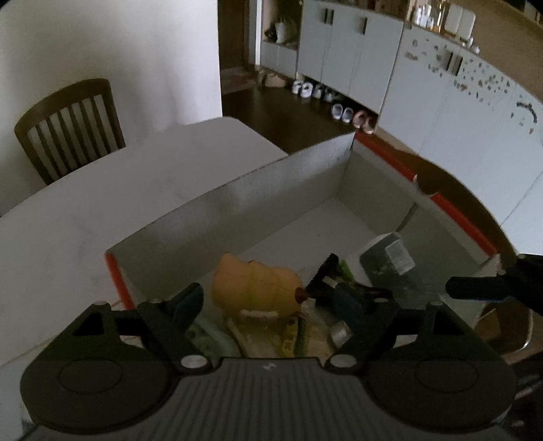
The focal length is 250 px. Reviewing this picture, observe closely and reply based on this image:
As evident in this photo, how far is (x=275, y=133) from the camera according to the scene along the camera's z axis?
176.9cm

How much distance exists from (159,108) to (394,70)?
59.91 inches

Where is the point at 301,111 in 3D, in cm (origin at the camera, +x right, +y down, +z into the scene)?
(28.3, -97.7, 200.3)

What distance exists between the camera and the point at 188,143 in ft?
1.36

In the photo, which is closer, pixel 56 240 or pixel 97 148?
pixel 56 240

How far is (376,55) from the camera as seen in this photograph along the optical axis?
140.4 centimetres

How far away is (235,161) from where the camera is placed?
38.9cm

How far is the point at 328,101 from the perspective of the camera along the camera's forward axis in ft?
6.85

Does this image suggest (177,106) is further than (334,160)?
Yes

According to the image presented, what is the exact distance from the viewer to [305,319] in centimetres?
20.6

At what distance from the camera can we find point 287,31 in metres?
2.05

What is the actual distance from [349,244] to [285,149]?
4.798 ft

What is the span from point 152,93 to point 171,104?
11.9 cm

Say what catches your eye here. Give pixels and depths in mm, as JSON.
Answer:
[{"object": "yellow plush toy", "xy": [255, 288], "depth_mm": 186}, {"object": "white table", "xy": [102, 204], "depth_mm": 325}]

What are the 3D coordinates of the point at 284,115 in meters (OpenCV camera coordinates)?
(0.128, -0.915, 1.952)

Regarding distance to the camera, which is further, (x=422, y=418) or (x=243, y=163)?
(x=243, y=163)

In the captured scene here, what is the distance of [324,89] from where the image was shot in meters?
2.07

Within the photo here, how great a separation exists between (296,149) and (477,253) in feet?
5.16
